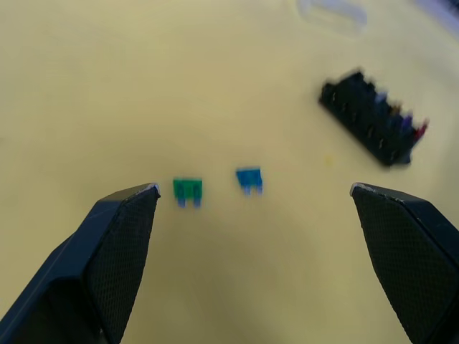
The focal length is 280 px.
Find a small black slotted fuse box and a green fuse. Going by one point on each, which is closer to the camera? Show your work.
Small black slotted fuse box: at (384, 129), depth ~ 24.7 cm
Green fuse: at (187, 189), depth ~ 17.7 cm
Compare the depths: 17.7 < 24.7
Closer: green fuse
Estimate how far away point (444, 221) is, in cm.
6.7
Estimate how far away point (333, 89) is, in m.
0.264
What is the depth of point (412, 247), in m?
0.069
